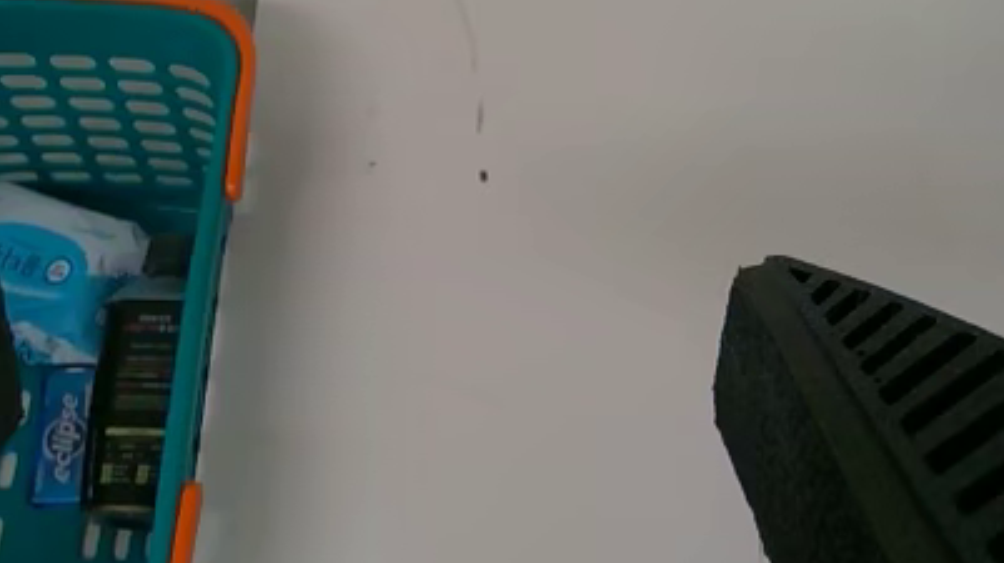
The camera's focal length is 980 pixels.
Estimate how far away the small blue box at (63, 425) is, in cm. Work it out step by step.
True size ~ 7.5 cm
Edge pixels: (54, 504), (71, 370)
Apparent size = sqrt((71 - 54)**2 + (504 - 370)**2) = 135 px
Depth = focal length * true size / apparent size = 980 * 7.5 / 135 = 54.4 cm
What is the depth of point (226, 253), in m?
0.478
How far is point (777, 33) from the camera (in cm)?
54.1
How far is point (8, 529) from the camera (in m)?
0.548
